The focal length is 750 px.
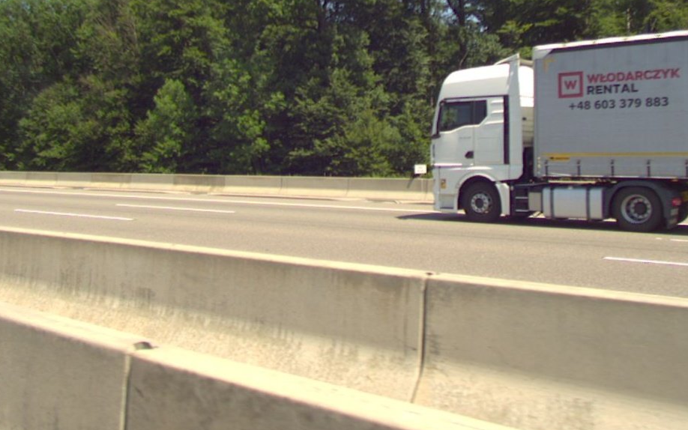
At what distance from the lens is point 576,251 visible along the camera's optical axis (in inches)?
502

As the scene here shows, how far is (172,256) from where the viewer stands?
11664 mm

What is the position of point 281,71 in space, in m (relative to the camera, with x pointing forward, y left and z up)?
(59.41, 5.09, 11.26)

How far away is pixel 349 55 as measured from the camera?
199 ft

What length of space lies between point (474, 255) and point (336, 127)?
145 feet

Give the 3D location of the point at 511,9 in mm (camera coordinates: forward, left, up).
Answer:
(74222, -16581, 19901)

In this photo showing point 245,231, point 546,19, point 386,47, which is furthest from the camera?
point 546,19

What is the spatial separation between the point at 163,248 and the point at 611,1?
54914 mm

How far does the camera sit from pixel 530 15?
247 ft

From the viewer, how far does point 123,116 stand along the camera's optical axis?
68.5 metres

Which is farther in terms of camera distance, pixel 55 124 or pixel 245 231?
pixel 55 124

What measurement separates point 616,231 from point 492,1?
64.8 m

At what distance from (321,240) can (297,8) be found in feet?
146

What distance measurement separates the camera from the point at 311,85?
185 feet

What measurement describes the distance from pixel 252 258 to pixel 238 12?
64.0 metres

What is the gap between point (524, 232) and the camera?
639 inches

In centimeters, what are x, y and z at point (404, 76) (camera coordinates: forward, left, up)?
(7058, -563, 1272)

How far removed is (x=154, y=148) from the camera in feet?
211

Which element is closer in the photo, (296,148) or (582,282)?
(582,282)

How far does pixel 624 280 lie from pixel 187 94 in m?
62.2

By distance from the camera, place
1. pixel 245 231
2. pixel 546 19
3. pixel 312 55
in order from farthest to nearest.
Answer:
pixel 546 19 → pixel 312 55 → pixel 245 231

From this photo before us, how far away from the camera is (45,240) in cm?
1394

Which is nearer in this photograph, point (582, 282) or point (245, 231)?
point (582, 282)
